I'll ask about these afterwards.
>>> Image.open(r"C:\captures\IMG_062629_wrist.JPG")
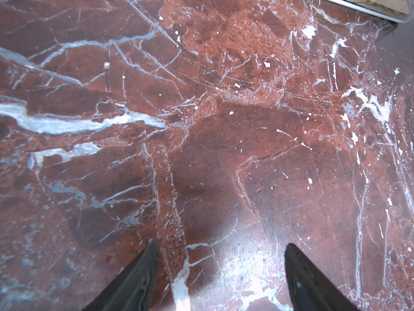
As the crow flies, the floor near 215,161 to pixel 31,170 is 11.5 centimetres.
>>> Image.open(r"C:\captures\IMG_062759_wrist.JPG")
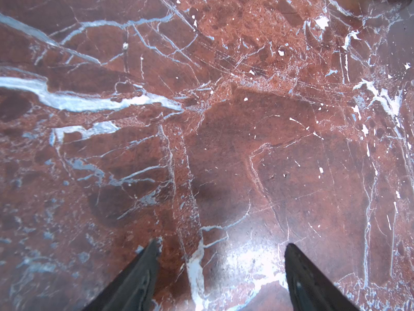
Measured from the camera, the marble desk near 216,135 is 14.0 centimetres away.
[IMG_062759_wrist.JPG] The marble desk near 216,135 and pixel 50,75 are 11.2 centimetres apart.
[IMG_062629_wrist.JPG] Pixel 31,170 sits 11.3 centimetres from the camera.
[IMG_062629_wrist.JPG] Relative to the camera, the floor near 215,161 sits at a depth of 14.2 centimetres.
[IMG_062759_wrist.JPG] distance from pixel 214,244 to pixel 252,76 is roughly 13.6 centimetres
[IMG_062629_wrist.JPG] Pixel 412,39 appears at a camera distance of 24.8 centimetres.
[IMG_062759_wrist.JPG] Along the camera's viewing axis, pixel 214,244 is 12.8 centimetres out.
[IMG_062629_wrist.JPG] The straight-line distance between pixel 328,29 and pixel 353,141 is 12.9 centimetres.
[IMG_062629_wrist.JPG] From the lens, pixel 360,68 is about 20.5 centimetres away.
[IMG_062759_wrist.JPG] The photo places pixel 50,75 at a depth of 11.7 centimetres.
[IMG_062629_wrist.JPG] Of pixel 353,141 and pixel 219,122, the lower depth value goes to pixel 219,122.
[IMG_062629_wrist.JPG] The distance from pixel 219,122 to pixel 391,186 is 22.0 centimetres.
